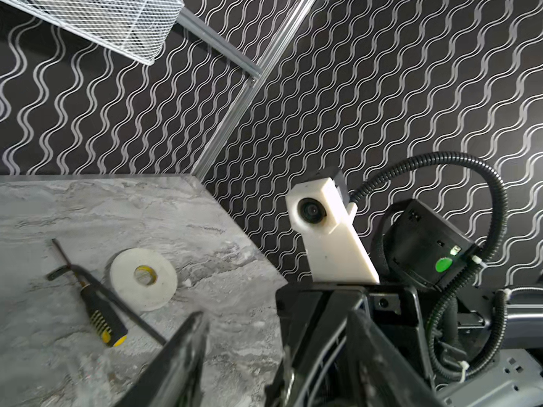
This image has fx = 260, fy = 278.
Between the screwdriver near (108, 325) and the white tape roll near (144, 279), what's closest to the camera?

The screwdriver is closer.

